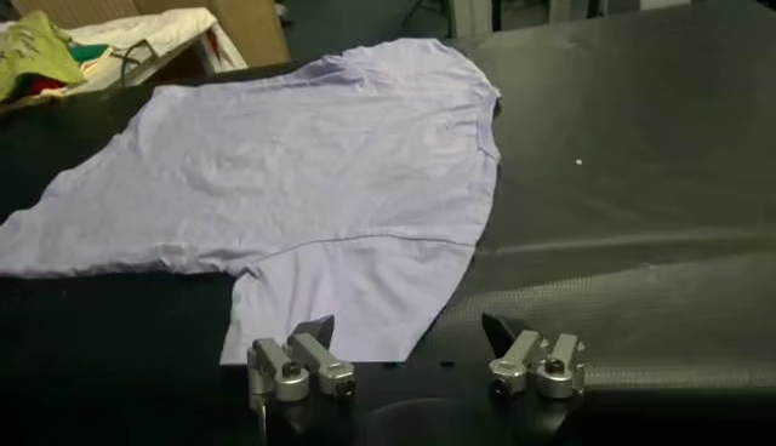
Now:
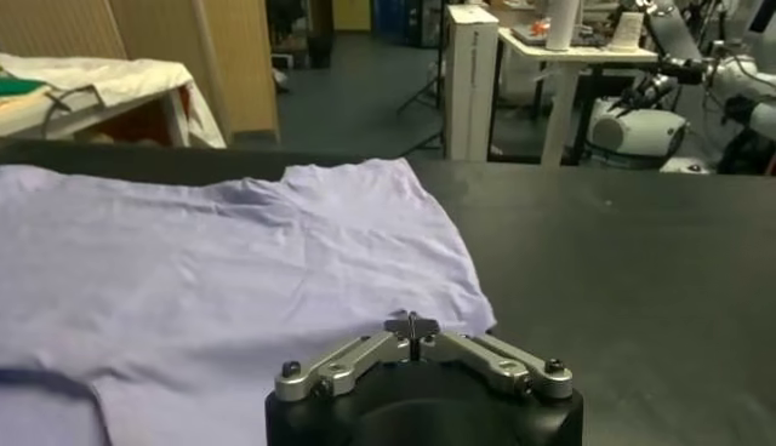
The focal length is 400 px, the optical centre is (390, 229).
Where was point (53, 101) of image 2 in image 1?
[121, 58]
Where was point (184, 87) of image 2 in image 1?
[211, 30]
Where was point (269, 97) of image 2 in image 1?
[277, 31]
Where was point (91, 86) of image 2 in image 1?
[144, 41]
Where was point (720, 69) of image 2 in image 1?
out of view
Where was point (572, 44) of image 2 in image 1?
out of view
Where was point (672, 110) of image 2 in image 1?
out of view
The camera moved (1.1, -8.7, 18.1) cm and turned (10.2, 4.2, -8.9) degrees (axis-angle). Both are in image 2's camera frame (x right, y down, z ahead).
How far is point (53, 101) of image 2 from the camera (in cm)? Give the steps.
In image 1: (121, 58)
Lens distortion: small
Without the rotation = (121, 58) rotated by (-10.2, -4.2, 8.9) degrees = (121, 91)
Shift in x = 121 - 53 = 68 px
Pixels from centre = 121 - 390 = -269 px
Depth = (focal length * move right - pixels from centre * move ahead) / shift = (400 * 1.1 - (-269) * 18.1) / 68 = (440 - (-4868.9)) / 68 = 5308.9 / 68 = 78.1 cm
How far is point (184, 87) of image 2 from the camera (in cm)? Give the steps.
In image 1: (211, 30)
Lens distortion: small
Without the rotation = (211, 30) rotated by (-10.2, -4.2, 8.9) degrees = (216, 82)
Shift in x = 216 - 184 = 32 px
Pixels from centre = 216 - 390 = -174 px
Depth = (focal length * move right - pixels from centre * move ahead) / shift = (400 * 1.1 - (-174) * 18.1) / 32 = (440 - (-3149.4)) / 32 = 3589.4 / 32 = 112.2 cm
